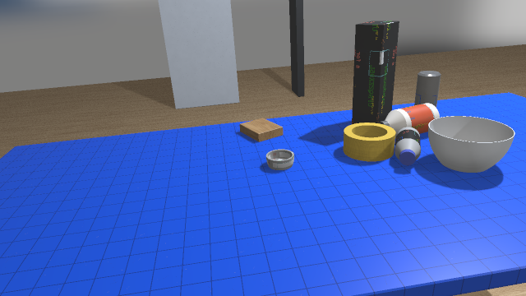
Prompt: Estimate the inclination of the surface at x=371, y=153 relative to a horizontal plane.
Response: 90 degrees.

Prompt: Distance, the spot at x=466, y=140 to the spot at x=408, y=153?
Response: 0.17 meters.

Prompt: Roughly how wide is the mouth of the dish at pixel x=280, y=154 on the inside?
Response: 0.05 meters.

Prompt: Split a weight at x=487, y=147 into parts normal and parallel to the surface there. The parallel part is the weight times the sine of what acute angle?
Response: 86 degrees.

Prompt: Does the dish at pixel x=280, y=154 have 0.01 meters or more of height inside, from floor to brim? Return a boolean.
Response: True

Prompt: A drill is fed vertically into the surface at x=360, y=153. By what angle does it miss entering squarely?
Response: 90 degrees.

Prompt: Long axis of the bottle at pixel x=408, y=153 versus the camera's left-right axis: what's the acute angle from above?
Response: 69 degrees.

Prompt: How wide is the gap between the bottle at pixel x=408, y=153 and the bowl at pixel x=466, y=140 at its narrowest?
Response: 0.02 meters.

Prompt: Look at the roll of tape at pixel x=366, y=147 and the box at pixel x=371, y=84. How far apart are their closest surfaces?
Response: 0.07 meters.

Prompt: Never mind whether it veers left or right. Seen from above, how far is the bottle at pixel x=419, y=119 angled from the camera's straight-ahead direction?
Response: 69 degrees.

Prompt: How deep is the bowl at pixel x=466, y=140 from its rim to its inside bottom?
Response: 0.07 meters.

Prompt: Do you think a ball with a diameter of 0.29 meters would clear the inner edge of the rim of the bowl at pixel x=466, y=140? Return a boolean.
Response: False

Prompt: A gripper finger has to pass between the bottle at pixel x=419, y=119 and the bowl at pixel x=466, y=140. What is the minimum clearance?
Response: 0.07 meters.

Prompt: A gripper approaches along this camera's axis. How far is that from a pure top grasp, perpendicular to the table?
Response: 67 degrees.

